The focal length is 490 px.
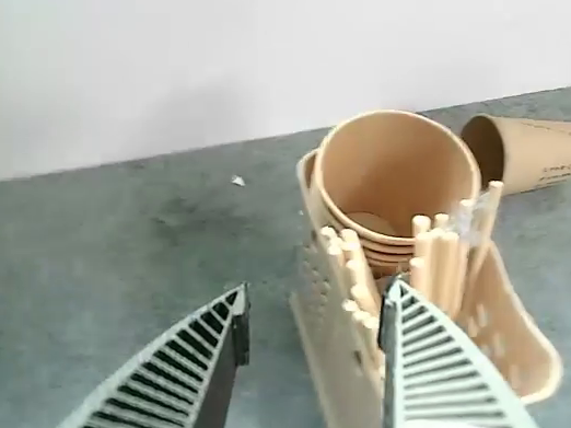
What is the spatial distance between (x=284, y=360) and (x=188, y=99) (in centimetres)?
24.4

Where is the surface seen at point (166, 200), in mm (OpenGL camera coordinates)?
(-102, 11, -424)

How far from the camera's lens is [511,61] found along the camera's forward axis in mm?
492

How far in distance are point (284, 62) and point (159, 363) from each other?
380mm

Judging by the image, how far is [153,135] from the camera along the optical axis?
0.46 metres

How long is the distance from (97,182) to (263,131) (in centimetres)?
16.1

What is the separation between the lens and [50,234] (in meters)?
0.40

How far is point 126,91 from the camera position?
1.400 ft

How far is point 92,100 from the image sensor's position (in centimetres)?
42.6

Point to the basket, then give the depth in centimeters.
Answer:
(336, 400), 31.1 centimeters

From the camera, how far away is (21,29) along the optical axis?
0.37 metres

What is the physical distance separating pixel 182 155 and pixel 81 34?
12.7cm

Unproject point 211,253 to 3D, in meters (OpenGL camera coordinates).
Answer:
(-0.059, -0.032, -0.394)

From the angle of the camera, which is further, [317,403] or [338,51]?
[338,51]

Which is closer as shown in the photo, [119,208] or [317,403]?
[317,403]

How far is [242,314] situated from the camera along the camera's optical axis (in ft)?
0.40

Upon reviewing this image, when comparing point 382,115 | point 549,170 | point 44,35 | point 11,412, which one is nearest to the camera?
point 382,115

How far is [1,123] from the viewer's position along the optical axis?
0.42m
